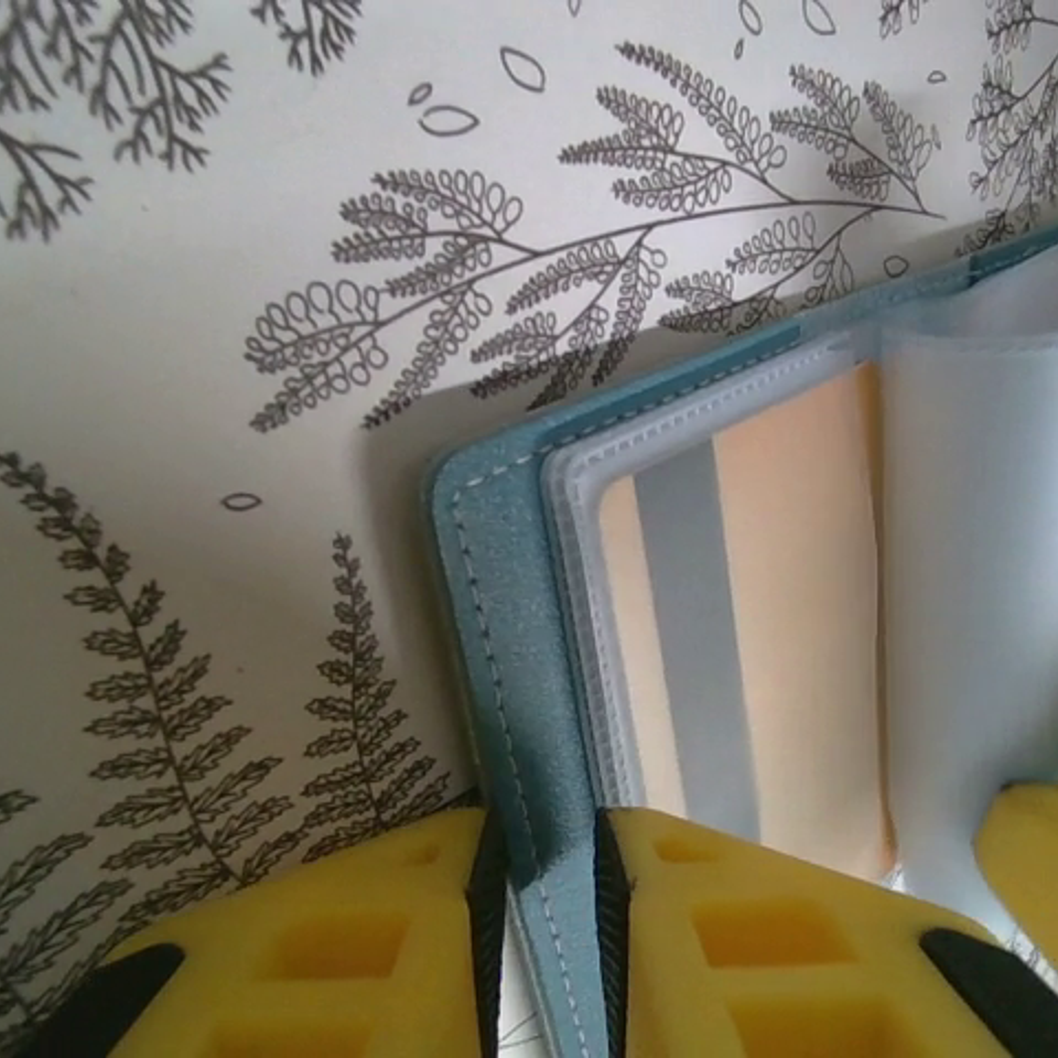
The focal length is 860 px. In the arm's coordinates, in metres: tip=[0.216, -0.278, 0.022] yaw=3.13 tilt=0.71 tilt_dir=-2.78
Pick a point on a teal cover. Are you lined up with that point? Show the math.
Teal cover: pixel (497, 664)
Where the gripper would land, going straight down: (552, 844)
Offset right in the image ≈ -0.006 m
Offset up in the image ≈ 0.022 m
Image right, in the arm's axes = (cos(yaw), sin(yaw)) = (cos(3.13), sin(3.13)) = (-1.000, 0.012)
Image up, in the arm's axes = (-sin(yaw), cos(yaw)) = (-0.012, -1.000)
Move = offset right · image right + offset up · image up = -0.006 · (-1.000, 0.012) + 0.022 · (-0.012, -1.000) = (0.006, -0.022) m
New position = tip + move = (0.216, -0.278) + (0.006, -0.022) = (0.222, -0.300) m
Length of the move = √(0.006² + (-0.022)²) = 0.023 m
Lined up (within 0.02 m)? 0.023 ≥ 0.02, so no
